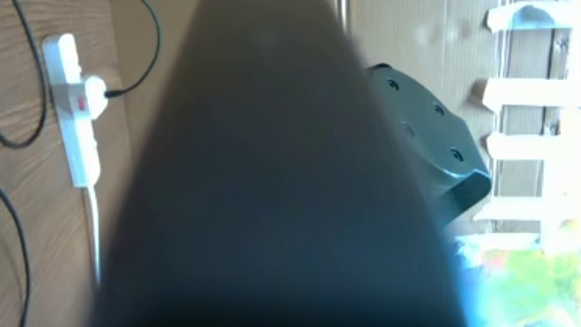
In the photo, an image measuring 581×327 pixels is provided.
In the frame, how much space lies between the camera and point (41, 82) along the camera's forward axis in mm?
584

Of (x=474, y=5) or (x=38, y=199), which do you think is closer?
(x=38, y=199)

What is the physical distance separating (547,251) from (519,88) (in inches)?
15.14

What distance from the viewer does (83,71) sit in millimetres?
744

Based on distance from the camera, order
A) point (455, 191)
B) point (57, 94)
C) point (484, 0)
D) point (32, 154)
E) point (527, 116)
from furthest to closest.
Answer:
point (527, 116) > point (484, 0) > point (57, 94) > point (32, 154) > point (455, 191)

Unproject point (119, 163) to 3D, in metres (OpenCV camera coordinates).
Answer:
(-0.317, 0.000, 0.909)

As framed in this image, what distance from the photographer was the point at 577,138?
1117 mm

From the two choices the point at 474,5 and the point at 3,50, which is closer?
the point at 3,50

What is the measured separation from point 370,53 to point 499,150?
341 mm

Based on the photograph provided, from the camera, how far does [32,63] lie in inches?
21.97

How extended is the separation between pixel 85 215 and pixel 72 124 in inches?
5.59

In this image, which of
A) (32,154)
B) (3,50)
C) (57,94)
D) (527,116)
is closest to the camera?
(3,50)

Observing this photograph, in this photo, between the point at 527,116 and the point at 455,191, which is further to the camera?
the point at 527,116

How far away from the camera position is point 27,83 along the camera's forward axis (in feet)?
1.79

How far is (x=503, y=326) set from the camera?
49.62 inches

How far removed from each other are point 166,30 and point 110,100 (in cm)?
19.3

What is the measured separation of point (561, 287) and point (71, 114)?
113.3 centimetres

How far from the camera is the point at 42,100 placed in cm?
58.6

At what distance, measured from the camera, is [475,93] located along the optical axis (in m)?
1.06

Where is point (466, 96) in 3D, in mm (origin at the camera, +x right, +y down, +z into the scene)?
(343, -133, 1064)

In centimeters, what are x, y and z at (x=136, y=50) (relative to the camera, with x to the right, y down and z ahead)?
(-30.5, -22.3, 97.4)

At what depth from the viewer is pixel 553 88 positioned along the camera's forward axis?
1.07 metres

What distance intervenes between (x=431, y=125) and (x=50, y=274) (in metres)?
0.51
